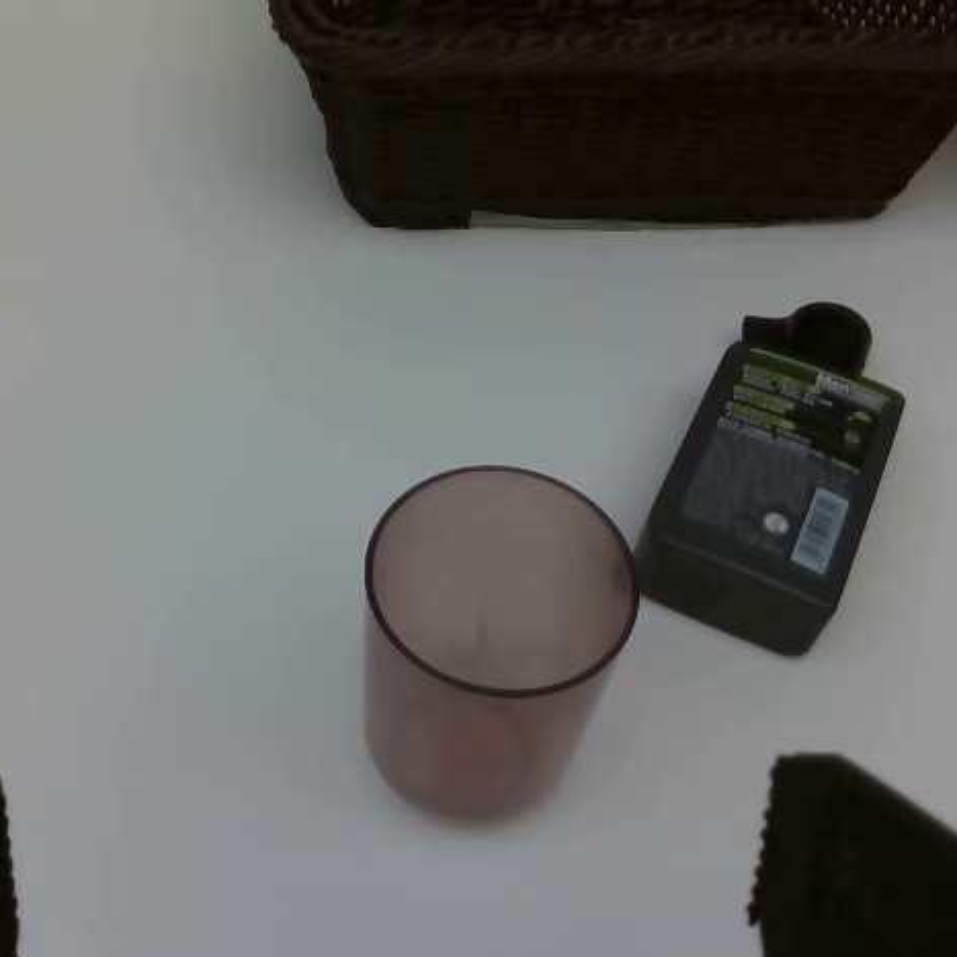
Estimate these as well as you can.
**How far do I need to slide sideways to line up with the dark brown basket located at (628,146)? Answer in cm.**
10.2 to the right

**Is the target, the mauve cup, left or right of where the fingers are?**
right

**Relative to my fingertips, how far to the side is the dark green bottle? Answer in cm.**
13.2 to the right

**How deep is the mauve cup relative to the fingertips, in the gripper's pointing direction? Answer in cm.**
21.7

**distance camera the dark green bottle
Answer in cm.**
39.6

